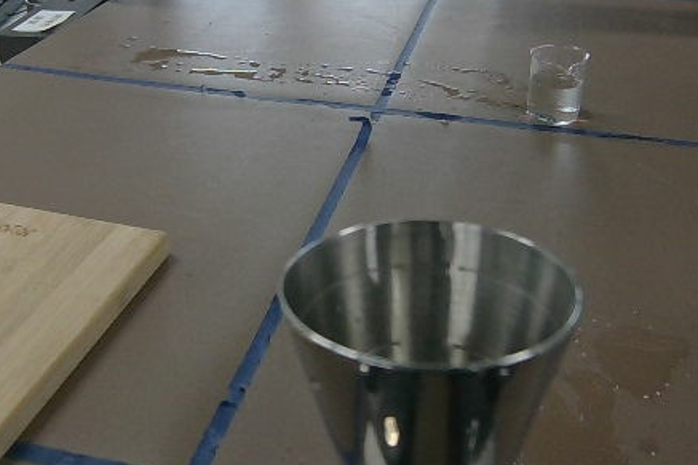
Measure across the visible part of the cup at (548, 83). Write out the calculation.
Actual size ≈ 4.5 cm
Endpoints: (530, 82), (582, 86)
Size in the image = √((582 - 530)² + (86 - 82)²) = 52 px
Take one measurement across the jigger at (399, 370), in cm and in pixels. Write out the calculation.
Actual size ≈ 6.7 cm
Endpoints: (305, 370), (553, 370)
Size in the image = 553 - 305 = 248 px
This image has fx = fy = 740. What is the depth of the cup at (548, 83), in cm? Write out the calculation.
Depth = focal length × actual size / size in the image = 740 × 4.5 / 52 = 64.0 cm
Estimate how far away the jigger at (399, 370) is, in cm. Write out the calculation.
Depth = focal length × actual size / size in the image = 740 × 6.7 / 248 = 20.0 cm
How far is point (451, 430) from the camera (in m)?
0.192
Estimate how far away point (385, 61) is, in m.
0.777
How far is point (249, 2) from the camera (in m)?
0.945
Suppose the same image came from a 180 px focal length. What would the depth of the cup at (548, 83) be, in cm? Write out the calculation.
Depth = focal length × actual size / size in the image = 180 × 4.5 / 52 = 15.6 cm
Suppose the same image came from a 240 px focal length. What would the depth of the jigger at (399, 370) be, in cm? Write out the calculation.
Depth = focal length × actual size / size in the image = 240 × 6.7 / 248 = 6.5 cm
